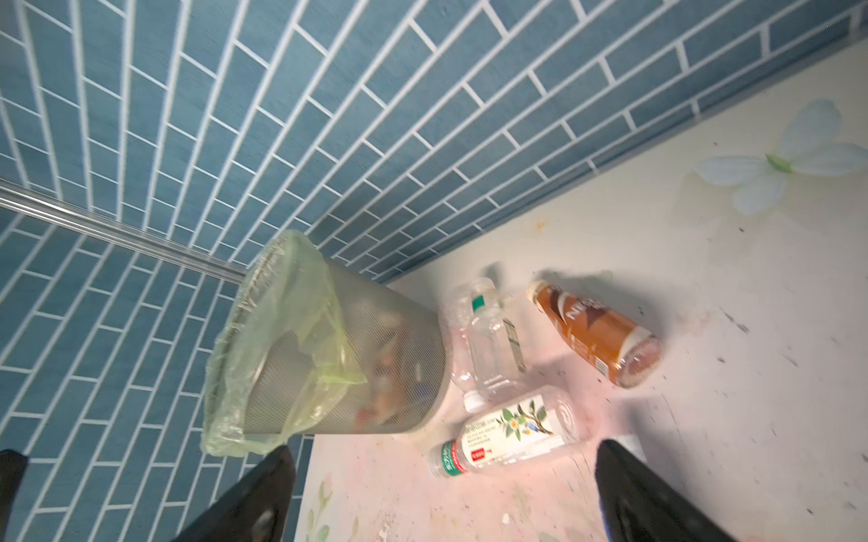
Q1. To move the view from the brown plastic bottle at (616, 345) over to the green label at (450, 461), should the frame pan right or left?
A. left
B. right
A1. A.

Q2. Suppose a bug flipped the camera feed horizontally. Would the green label at (450, 461) then show up to the left or right of the brown plastic bottle at (616, 345)?
A. right
B. left
A2. A.

